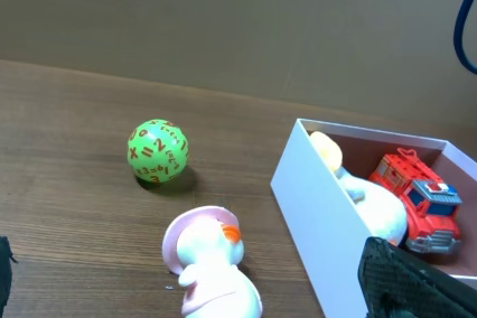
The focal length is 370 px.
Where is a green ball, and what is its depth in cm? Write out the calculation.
Pixel: (158, 146)
Edge pixels: (158, 120), (158, 181)
Size in the image = 181 − 120 = 61 px
Real size ≈ 6.2 cm
Depth = focal length × real size ÷ size in the image = 370 × 6.2 ÷ 61 = 37.6 cm
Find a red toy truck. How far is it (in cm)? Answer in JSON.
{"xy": [429, 197], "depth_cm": 34.6}
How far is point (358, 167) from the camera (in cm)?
41.5
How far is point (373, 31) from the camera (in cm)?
60.2
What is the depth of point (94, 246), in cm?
29.9
